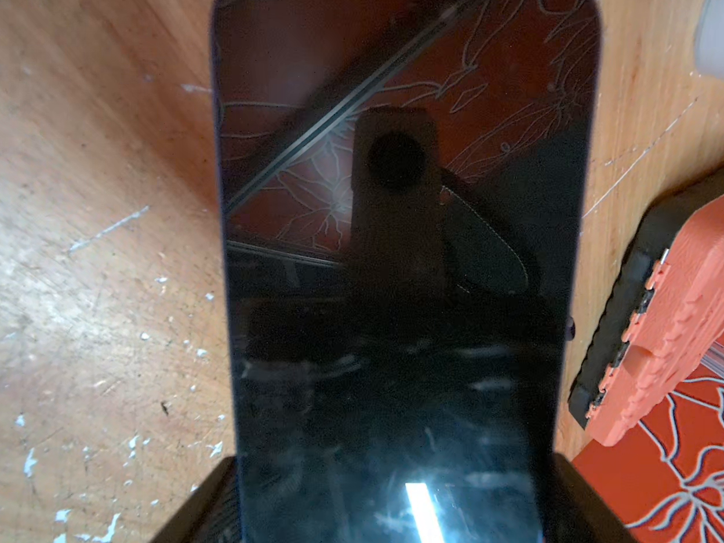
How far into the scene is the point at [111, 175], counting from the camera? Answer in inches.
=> 4.1 inches
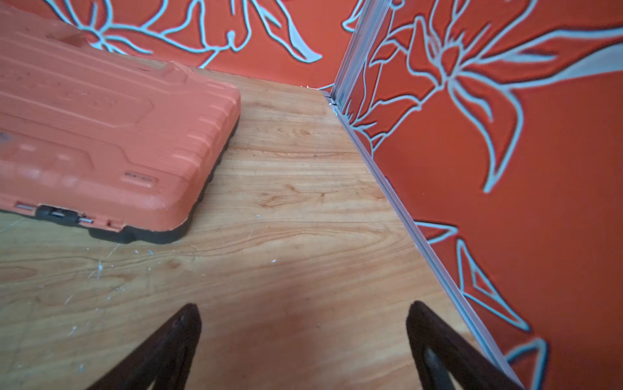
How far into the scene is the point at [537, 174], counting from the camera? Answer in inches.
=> 9.0 inches
